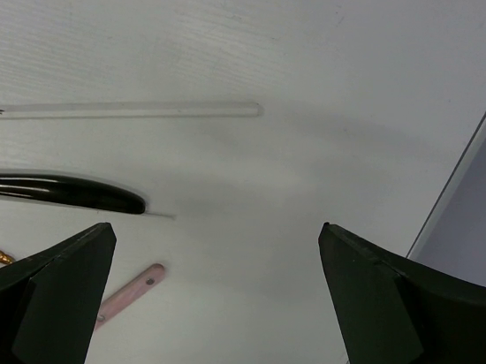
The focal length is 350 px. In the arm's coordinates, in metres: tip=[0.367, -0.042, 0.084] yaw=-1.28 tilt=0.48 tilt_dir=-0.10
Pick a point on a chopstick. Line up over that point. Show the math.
Chopstick: at (102, 109)
Going straight down, the gripper lands at: (191, 165)
Offset right in the picture: about -0.049 m
Offset up in the picture: about 0.038 m
Picture right, in the arm's axes = (cos(yaw), sin(yaw)) = (cos(-1.28), sin(-1.28)) = (0.287, -0.958)
Picture up, in the arm's axes = (-sin(yaw), cos(yaw)) = (0.958, 0.287)
Move = offset right * picture right + offset up * picture up = -0.049 * (0.287, -0.958) + 0.038 * (0.958, 0.287) = (0.022, 0.058) m
Target = tip + move = (0.367, -0.042) + (0.022, 0.058) = (0.389, 0.016) m
Distance to move = sqrt(0.022^2 + 0.058^2) = 0.062 m
Already lined up (within 0.02 m)? 0.062 >= 0.02, so no
